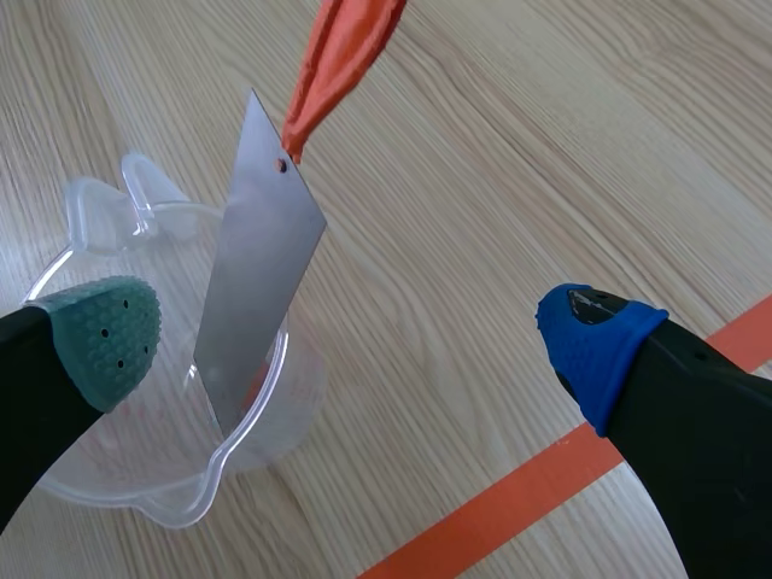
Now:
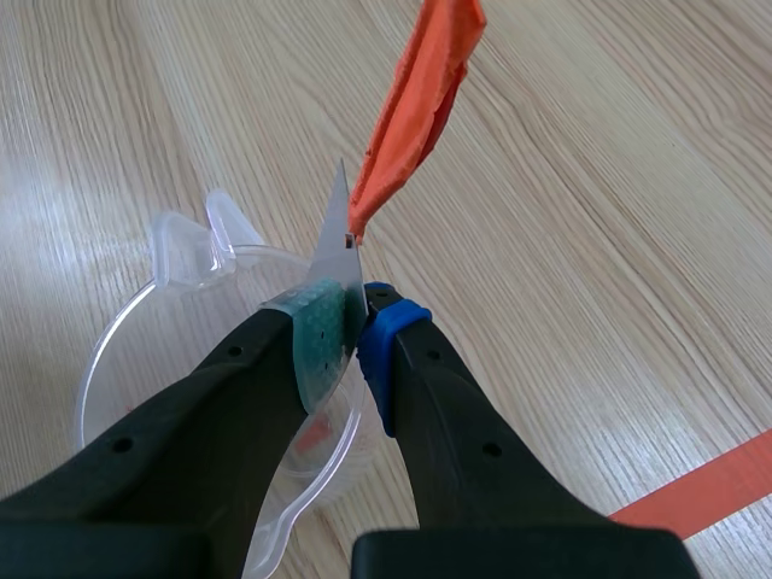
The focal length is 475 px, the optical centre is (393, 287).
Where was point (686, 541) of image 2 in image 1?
hidden
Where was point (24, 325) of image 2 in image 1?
out of view
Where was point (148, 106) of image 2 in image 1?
[84, 102]
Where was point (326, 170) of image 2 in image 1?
hidden
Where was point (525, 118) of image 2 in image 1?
[451, 71]
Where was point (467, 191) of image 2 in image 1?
[399, 145]
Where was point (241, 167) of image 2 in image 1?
[178, 148]
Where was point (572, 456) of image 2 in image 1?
[519, 385]
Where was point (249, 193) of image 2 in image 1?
[187, 172]
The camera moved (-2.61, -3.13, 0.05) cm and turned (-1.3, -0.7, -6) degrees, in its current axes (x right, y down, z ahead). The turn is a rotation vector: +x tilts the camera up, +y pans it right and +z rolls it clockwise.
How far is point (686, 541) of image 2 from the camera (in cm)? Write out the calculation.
Same point in image 1: hidden, so can't triangulate
Depth ~ 19.5 cm
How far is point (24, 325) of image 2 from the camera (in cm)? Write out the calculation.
Same point in image 1: out of view, so can't triangulate
Depth ~ 26.5 cm
